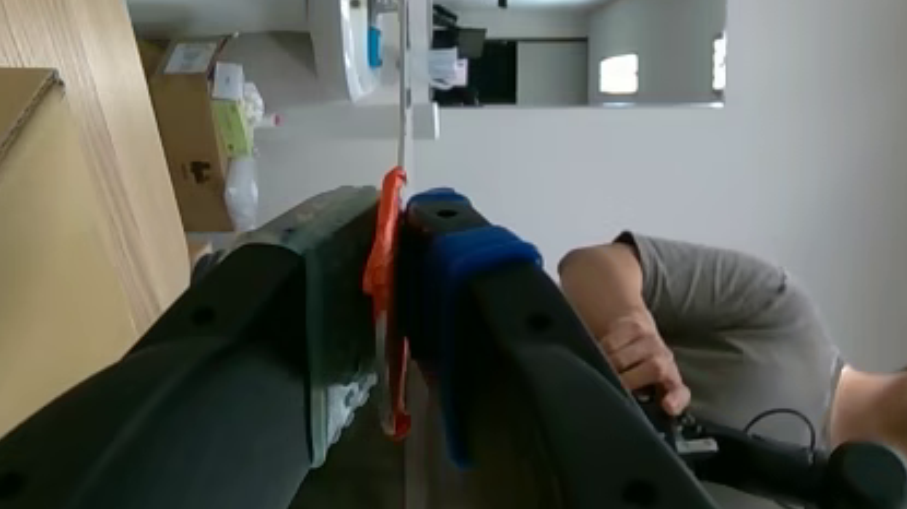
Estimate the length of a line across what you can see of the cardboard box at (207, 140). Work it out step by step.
Real size: about 49.8 cm
Endpoints: (183, 42), (229, 231)
Size in the image = sqrt((229 - 183)^2 + (231 - 42)^2) = 195 px
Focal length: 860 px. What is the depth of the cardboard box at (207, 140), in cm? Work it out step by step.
Distance from the camera = focal length * real size / size in the image = 860 * 49.8 / 195 = 219.6 cm
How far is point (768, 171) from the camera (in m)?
2.442
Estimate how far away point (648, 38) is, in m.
2.712
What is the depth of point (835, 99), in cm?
241.2
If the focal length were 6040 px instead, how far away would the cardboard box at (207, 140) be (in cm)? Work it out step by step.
Distance from the camera = focal length * real size / size in the image = 6040 * 49.8 / 195 = 1542.5 cm
